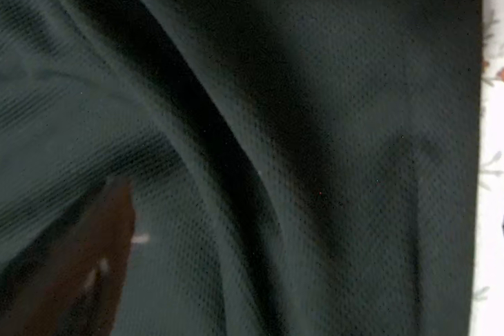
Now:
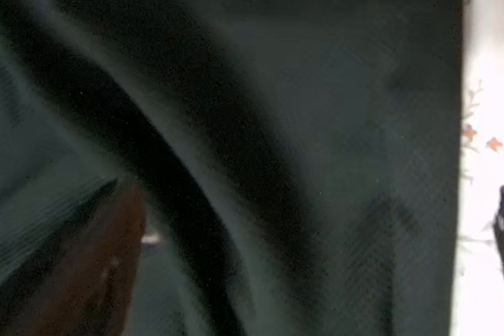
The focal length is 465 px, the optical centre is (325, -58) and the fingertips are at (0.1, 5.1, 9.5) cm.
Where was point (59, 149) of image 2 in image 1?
[88, 94]
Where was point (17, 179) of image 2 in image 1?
[42, 129]
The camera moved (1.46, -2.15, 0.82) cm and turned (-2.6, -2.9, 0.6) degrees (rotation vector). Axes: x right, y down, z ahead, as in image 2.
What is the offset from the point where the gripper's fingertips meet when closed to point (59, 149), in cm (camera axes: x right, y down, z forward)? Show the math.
Same point in image 1: (88, 94)
Lens distortion: small
Corrected for the turn = (88, 94) rotated by (2.6, 2.9, -0.6) degrees = (121, 70)
Disparity in y = 70 - 149 = -79 px
Pixels from centre = 70 - (-58) = 128 px
Depth = (focal length * move down - pixels from centre * move ahead) / disparity = (465 * (-2.15) - 128 * 0.82) / (-79) = (-999.75 - 104.96) / (-79) = -1104.71 / (-79) = 14.0 cm
Right of the camera: about -8.0 cm
Down from the camera: about 5.8 cm
Offset = (right, down, depth) - fingertips = (-8.0, 5.8, 14.0) - (0.1, 5.1, 9.5) = (-8.1, 0.7, 4.5) cm
Between the fingers? no
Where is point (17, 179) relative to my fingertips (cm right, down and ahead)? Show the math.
Same point in image 1: (42, 129)
Lens distortion: small
Corrected for the turn = (42, 129) rotated by (2.6, 2.9, -0.6) degrees = (79, 103)
Disparity in y = 103 - 179 = -76 px
Pixels from centre = 103 - (-58) = 161 px
Depth = (focal length * move down - pixels from centre * move ahead) / disparity = (465 * (-2.15) - 161 * 0.82) / (-76) = (-999.75 - 132.02) / (-76) = -1131.77 / (-76) = 14.9 cm
Right of the camera: about -9.9 cm
Down from the camera: about 7.1 cm
Offset = (right, down, depth) - fingertips = (-9.9, 7.1, 14.9) - (0.1, 5.1, 9.5) = (-10.0, 2.0, 5.4) cm
Between the fingers? no
